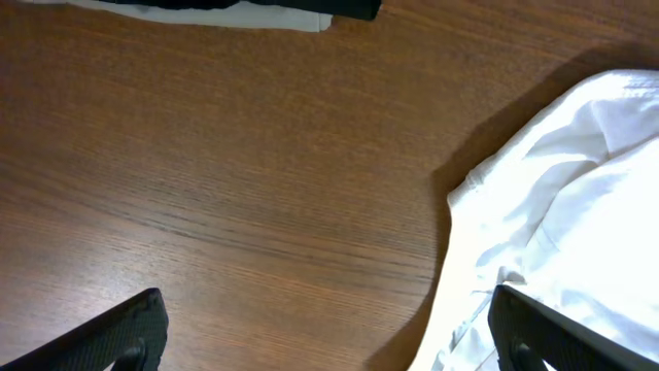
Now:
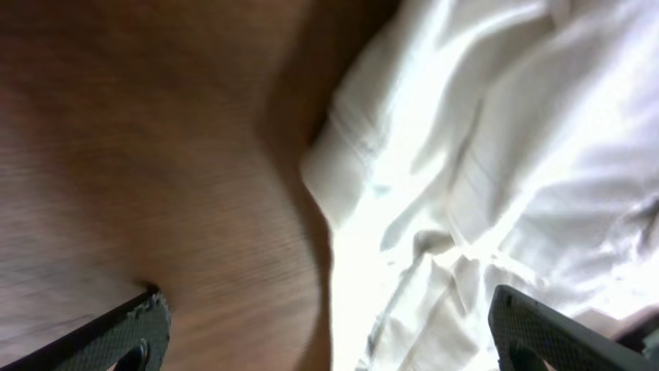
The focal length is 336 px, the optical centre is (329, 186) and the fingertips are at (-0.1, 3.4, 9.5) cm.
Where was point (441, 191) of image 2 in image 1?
[521, 245]
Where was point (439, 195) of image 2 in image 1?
[519, 246]
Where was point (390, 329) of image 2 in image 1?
[469, 336]
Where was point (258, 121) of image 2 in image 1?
[432, 175]
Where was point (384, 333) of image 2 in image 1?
[463, 337]
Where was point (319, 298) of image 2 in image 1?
[431, 282]
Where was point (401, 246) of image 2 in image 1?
[488, 268]
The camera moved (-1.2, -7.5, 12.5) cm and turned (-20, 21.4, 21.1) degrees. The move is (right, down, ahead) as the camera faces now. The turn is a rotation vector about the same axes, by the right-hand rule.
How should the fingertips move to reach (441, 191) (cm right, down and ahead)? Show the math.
Same point in image 1: (521, 245)
Lens distortion: small
With the camera's turn undone = (521, 245) rotated by (20, -21.4, -21.1) degrees = (369, 83)
Parallax in y = 83 - 191 = -108 px
Pixels from centre = 83 - 186 = -103 px
Depth = (focal length * move down - pixels from centre * move ahead) / parallax = (336 * (-7.5) - (-103) * 12.5) / (-108) = (-2520 - (-1287.5)) / (-108) = -1232.5 / (-108) = 11.4 cm
Right of the camera = (x - centre x) * depth / focal length = (441 - 329) * 11.4 / 336 = 3.8 cm
Down from the camera = (y - centre y) * depth / focal length = (191 - 186) * 11.4 / 336 = 0.2 cm
From the fingertips = (right, down, depth) - fingertips = (3.8, 0.2, 11.4) - (-0.1, 3.4, 9.5) = (3.9, -3.2, 1.9) cm
Would closing now pinch that exact spot? no
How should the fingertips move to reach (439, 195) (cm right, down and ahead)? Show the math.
Same point in image 1: (519, 246)
Lens distortion: small
With the camera's turn undone = (519, 246) rotated by (20, -21.4, -21.1) degrees = (368, 85)
Parallax in y = 85 - 195 = -110 px
Pixels from centre = 85 - 186 = -101 px
Depth = (focal length * move down - pixels from centre * move ahead) / parallax = (336 * (-7.5) - (-101) * 12.5) / (-110) = (-2520 - (-1262.5)) / (-110) = -1257.5 / (-110) = 11.4 cm
Right of the camera = (x - centre x) * depth / focal length = (439 - 329) * 11.4 / 336 = 3.7 cm
Down from the camera = (y - centre y) * depth / focal length = (195 - 186) * 11.4 / 336 = 0.3 cm
From the fingertips = (right, down, depth) - fingertips = (3.7, 0.3, 11.4) - (-0.1, 3.4, 9.5) = (3.8, -3.1, 1.9) cm
Would closing now pinch that exact spot? no
